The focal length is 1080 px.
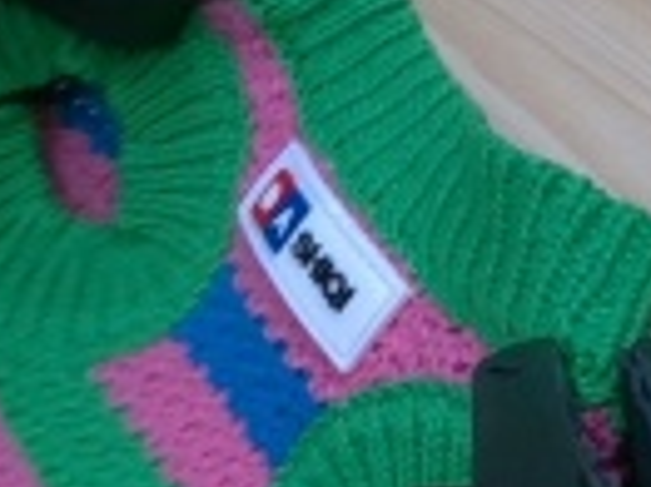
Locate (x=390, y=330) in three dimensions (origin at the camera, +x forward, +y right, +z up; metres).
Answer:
(0.131, 0.008, -0.011)

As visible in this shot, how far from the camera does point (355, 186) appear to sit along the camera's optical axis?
15.2cm

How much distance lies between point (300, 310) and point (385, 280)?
0.049 ft

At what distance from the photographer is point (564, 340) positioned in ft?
0.359

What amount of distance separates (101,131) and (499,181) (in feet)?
0.263

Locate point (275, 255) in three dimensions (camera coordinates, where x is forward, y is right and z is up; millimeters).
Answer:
(156, -6, -2)

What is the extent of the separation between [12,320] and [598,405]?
10.9cm

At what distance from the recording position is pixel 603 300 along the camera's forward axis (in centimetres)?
11.4

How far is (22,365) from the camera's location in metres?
0.178

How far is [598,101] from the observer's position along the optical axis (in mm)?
215

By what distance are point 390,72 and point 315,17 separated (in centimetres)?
1.5

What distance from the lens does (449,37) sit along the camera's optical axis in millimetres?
234

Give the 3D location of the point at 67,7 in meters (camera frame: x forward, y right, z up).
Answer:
(0.173, -0.037, 0.035)

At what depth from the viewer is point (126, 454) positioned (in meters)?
0.163

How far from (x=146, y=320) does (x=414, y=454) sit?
6.7cm

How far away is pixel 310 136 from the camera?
0.159 m

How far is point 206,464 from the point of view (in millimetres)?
152
